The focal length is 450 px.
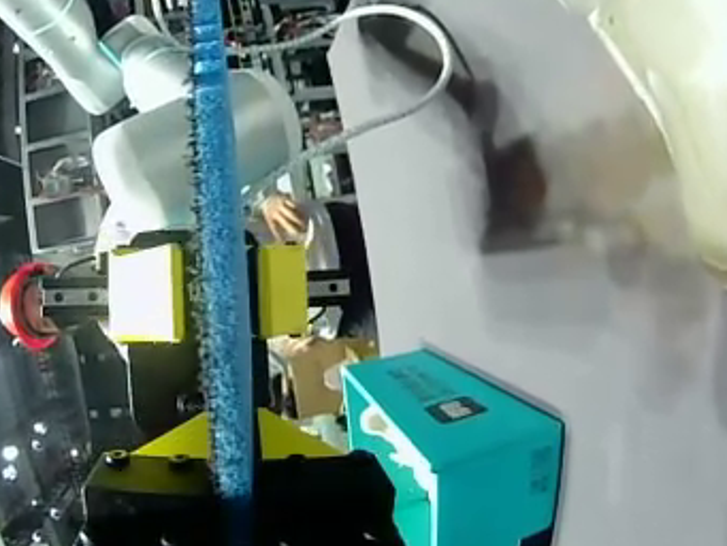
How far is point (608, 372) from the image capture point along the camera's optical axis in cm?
32.7

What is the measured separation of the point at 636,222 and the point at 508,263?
0.187m

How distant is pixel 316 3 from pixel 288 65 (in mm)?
410

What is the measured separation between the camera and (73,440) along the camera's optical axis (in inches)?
216.46

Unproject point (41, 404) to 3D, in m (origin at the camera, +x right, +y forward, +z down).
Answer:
(-4.496, 5.087, 2.008)

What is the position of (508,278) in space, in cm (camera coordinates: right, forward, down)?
(15.6, 46.5, 0.7)

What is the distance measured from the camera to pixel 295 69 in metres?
2.414

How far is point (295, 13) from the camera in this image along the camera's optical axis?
2.239 metres

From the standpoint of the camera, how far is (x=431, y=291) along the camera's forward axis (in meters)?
0.676

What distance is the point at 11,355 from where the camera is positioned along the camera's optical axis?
459.8 centimetres

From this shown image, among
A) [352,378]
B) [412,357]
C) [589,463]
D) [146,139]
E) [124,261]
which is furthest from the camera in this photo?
[412,357]

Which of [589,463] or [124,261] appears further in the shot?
[589,463]

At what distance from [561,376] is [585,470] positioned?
0.307 ft

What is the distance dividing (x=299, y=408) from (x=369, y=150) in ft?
8.785

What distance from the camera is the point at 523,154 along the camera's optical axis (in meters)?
0.395

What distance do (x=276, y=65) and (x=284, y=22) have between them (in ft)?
0.842

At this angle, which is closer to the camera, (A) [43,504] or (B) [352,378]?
(B) [352,378]

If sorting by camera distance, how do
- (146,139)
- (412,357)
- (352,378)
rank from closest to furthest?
(146,139), (352,378), (412,357)

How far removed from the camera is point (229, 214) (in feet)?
0.240

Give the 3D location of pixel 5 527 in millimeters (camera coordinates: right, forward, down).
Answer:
(-4287, 3715, 3456)

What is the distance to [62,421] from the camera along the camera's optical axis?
17.823 feet

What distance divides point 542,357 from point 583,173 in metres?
0.184

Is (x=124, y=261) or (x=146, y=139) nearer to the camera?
(x=124, y=261)
